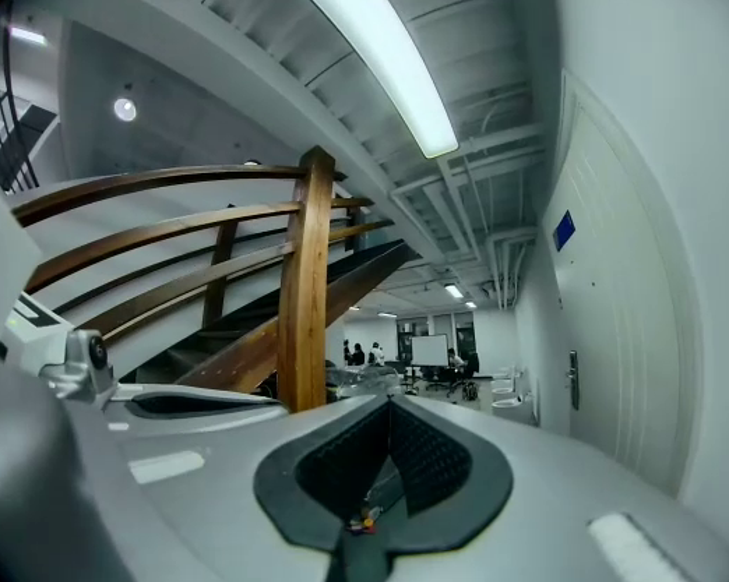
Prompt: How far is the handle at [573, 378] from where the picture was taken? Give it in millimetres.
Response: 752

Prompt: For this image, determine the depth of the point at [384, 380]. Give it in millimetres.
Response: 1330

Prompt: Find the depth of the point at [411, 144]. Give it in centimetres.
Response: 119.4

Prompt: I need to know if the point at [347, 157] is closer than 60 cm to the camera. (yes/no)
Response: No.

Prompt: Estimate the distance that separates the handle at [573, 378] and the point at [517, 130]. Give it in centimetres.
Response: 136.5

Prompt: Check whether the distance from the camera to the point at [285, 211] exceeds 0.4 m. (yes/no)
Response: Yes.

